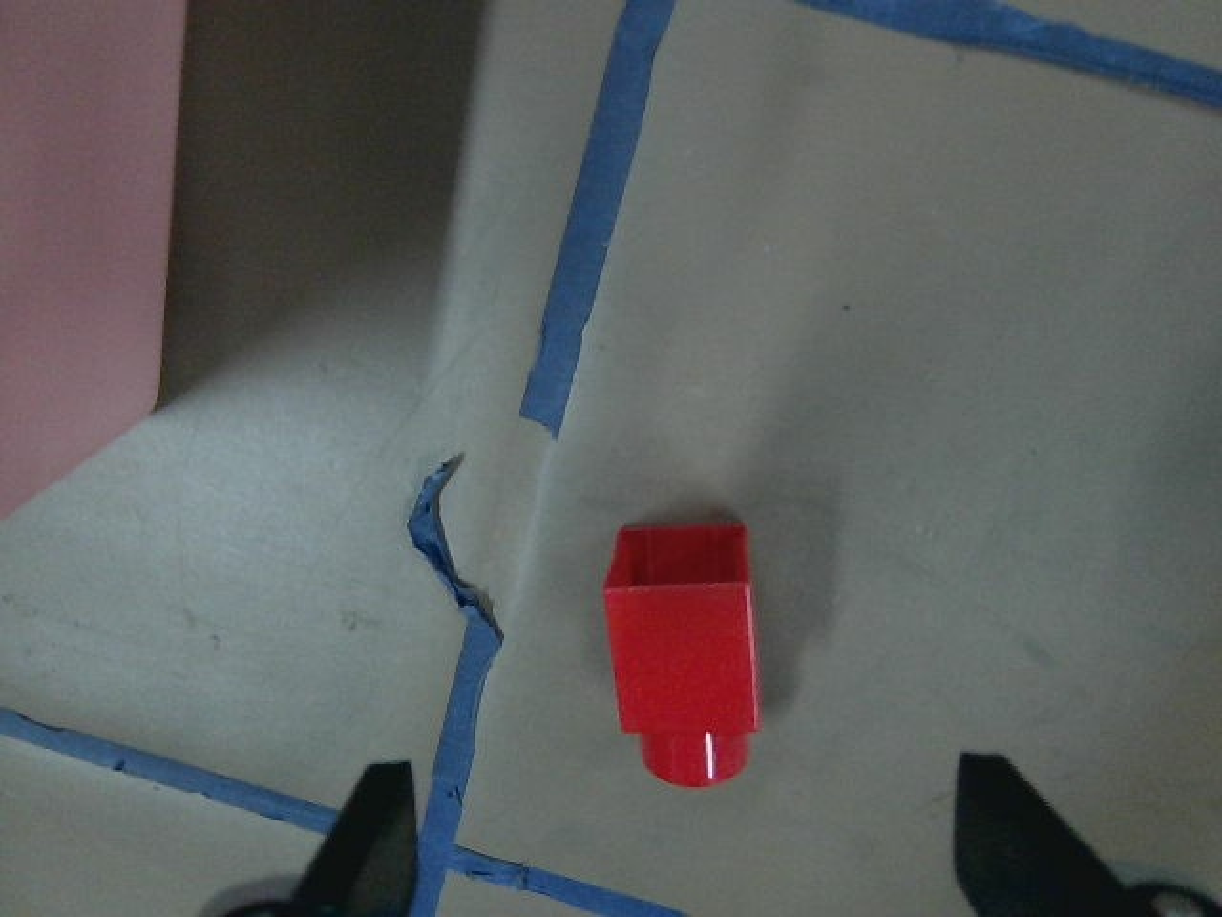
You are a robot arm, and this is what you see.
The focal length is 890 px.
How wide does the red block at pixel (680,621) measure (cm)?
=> Around 3.1 cm
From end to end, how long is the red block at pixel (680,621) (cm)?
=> Around 5.9 cm
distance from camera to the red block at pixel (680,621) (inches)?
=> Around 7.5 in
